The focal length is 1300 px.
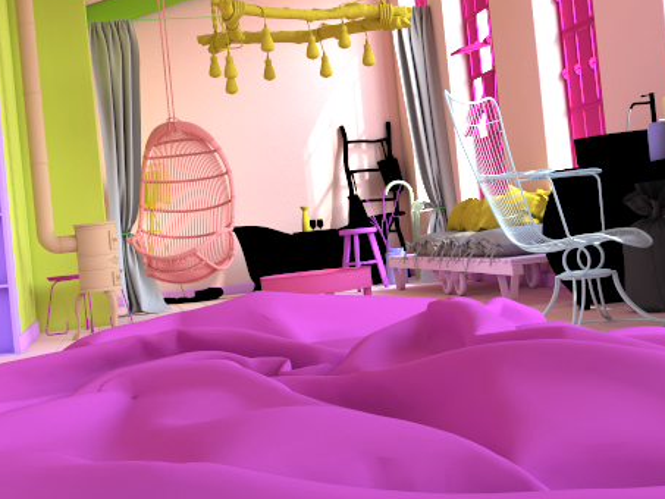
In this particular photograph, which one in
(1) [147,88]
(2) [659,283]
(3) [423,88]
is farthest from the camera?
(1) [147,88]

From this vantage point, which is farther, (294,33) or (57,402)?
(294,33)

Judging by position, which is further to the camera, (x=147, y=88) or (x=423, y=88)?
(x=147, y=88)

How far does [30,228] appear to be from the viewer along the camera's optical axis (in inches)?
425

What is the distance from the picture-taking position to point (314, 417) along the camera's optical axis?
1486 mm

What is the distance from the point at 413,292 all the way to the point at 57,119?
10.9 feet

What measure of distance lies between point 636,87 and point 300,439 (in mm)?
7048

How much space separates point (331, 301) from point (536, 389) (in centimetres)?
125

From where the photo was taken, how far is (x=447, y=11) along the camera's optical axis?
12421 millimetres

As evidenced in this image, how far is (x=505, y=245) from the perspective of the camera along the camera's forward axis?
343 inches

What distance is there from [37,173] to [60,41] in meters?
1.87

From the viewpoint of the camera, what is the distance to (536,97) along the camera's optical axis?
9.97m

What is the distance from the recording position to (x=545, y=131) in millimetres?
9881

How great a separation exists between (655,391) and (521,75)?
8933 mm

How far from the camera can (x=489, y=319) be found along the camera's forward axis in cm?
189

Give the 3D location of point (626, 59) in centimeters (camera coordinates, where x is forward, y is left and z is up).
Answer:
(819, -187, 121)

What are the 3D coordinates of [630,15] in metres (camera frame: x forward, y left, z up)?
(8.05, -1.87, 1.47)

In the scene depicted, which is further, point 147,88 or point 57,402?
point 147,88

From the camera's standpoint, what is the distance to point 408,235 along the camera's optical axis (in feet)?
48.1

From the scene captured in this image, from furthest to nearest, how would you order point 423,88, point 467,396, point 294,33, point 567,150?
point 423,88, point 294,33, point 567,150, point 467,396

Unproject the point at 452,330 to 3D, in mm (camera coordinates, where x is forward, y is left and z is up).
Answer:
(1998, -185, -124)

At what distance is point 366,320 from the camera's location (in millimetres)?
2806

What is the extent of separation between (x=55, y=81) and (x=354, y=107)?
452 cm
